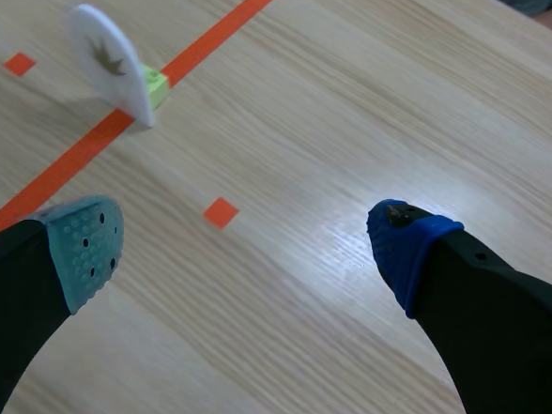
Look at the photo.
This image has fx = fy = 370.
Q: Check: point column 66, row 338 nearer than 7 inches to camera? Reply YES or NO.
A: NO
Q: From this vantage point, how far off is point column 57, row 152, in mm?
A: 286 millimeters
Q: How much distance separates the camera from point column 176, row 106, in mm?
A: 313 millimeters
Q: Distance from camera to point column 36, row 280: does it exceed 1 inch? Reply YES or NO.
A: YES
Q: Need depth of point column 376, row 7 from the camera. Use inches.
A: 15.1 inches
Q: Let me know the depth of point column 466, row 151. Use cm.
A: 33.0 centimeters
